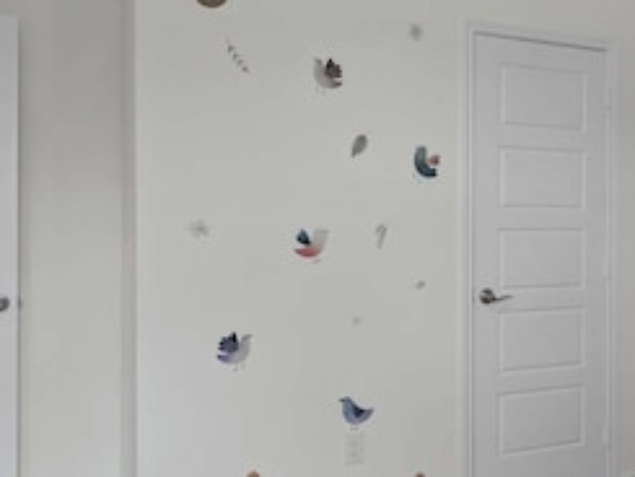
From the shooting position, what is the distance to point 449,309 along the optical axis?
2901 millimetres

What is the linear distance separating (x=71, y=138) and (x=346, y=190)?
1127 millimetres

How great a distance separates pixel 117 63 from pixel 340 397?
1.59m

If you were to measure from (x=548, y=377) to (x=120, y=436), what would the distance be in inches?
68.7

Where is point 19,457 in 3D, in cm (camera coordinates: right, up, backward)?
(-110, -83, -305)

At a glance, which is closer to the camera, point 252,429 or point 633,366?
point 252,429

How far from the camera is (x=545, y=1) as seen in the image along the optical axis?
9.88 ft

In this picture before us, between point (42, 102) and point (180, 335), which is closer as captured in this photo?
point (180, 335)

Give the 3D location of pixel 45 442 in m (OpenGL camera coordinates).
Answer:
(-1.02, -0.78, -3.09)

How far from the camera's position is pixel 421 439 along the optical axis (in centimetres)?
288

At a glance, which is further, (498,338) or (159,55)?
(498,338)

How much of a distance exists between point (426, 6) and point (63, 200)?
160 centimetres

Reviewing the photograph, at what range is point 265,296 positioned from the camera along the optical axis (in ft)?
8.75

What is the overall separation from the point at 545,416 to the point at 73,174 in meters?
2.15

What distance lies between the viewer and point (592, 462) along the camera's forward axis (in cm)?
315

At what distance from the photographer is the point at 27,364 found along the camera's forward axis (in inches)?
121

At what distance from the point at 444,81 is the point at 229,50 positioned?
0.83 meters

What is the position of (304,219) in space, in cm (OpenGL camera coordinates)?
(-3, 7, -270)

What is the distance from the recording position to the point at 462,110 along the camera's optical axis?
2885 millimetres

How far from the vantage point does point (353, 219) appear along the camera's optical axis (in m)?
2.76

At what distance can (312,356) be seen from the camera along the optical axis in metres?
2.73
